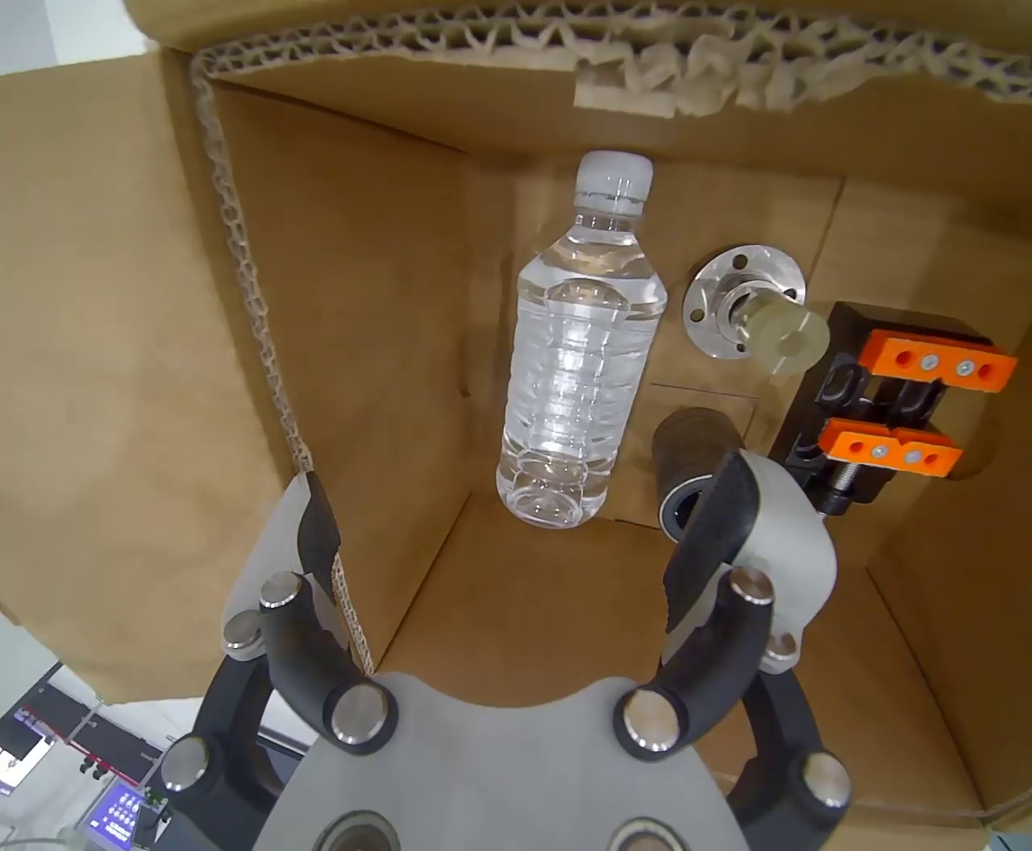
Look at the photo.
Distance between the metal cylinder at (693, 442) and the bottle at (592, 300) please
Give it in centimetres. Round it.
10
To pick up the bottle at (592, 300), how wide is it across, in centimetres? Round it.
7
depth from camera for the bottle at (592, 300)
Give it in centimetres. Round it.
18
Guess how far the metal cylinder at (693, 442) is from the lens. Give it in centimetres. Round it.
21
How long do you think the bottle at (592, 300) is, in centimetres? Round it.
19
